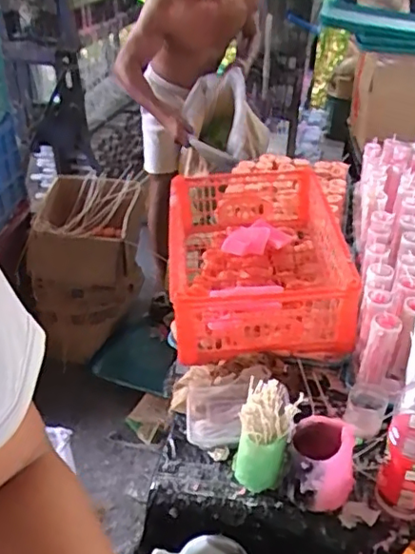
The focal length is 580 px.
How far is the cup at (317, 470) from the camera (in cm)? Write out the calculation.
Edge pixels: (320, 415), (320, 512)
Physical size ≈ 13.6 cm
Apparent size = 512 - 415 = 97 px
Distance from the camera = focal length · physical size / apparent size = 580 · 13.6 / 97 = 81.3 cm
